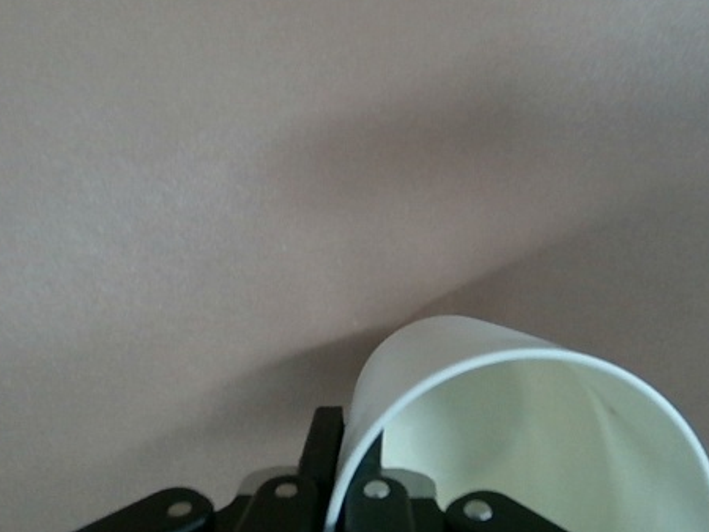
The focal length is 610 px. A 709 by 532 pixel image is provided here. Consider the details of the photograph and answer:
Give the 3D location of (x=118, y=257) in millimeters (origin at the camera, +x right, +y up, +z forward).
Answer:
(-79, 3, 210)

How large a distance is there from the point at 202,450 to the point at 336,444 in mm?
92

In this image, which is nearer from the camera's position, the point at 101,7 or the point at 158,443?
the point at 101,7

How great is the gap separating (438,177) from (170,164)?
90 millimetres

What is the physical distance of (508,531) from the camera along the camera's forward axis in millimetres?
106

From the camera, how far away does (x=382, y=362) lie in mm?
178

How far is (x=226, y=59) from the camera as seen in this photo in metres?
0.20

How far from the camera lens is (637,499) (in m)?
0.15

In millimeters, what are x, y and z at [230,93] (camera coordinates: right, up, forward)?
(-41, 58, 202)

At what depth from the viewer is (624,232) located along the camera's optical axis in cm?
20.9

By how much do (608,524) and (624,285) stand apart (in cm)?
8.6

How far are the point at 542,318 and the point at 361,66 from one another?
107 mm

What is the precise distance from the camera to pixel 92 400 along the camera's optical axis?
21.7cm

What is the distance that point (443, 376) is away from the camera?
11.7 cm

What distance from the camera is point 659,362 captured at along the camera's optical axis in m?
0.22

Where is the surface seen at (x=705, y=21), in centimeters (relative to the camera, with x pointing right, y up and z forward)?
(12.1, 8.4, 19.9)

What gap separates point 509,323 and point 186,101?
13.4 centimetres

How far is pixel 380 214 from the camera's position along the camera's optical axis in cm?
20.8

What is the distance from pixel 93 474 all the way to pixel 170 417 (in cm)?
3.4
